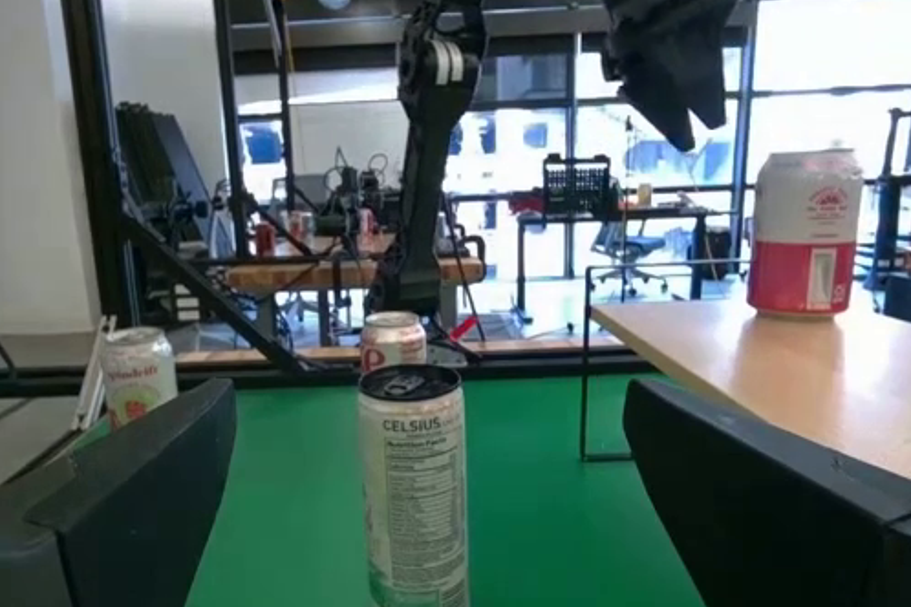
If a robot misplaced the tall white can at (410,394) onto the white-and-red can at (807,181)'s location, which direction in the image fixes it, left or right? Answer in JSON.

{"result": "left"}

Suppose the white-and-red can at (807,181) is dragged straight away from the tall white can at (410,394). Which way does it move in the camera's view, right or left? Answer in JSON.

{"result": "right"}

